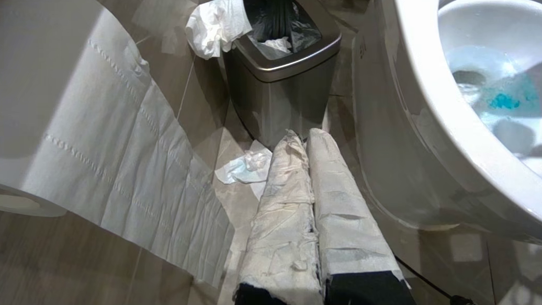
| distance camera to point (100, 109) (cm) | 17.7 |
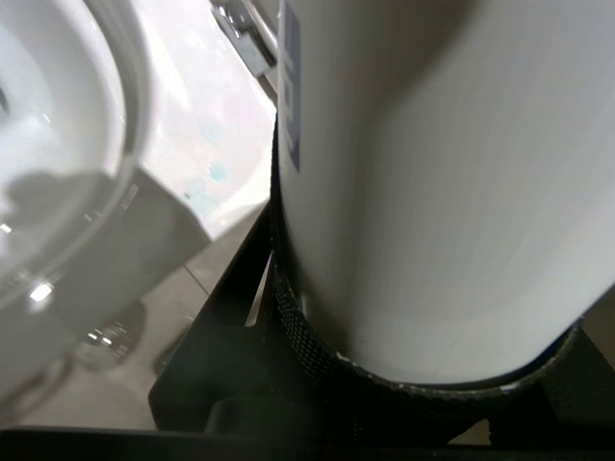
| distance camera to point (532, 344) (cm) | 6.6 |
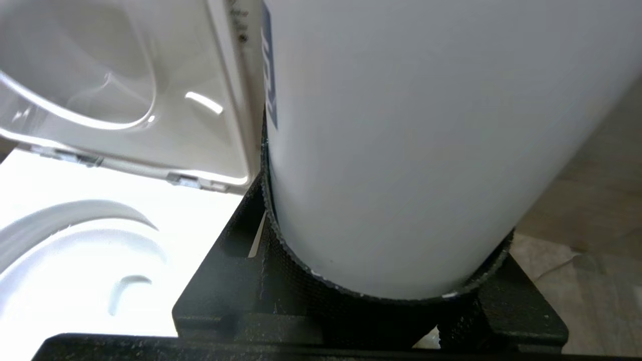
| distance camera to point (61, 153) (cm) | 50.5 |
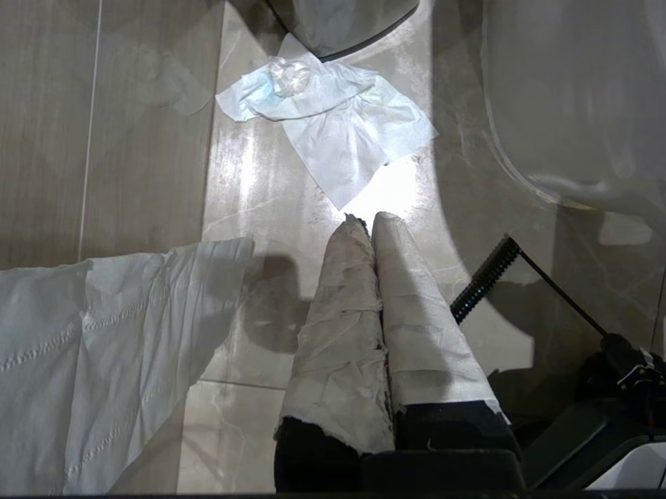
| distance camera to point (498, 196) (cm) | 60.6 |
